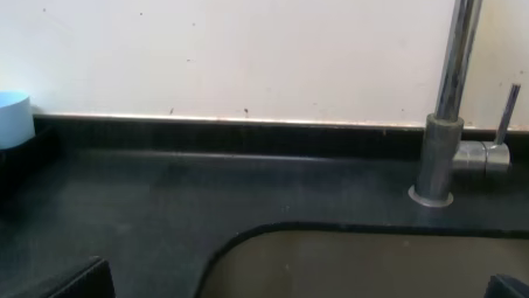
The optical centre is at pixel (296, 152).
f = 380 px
In cm, what are the coordinates of the tap in a camera-aligned frame (x forward, y left, z up) whose origin is the gripper's fingertip point? (29.2, -15.4, 3.3)
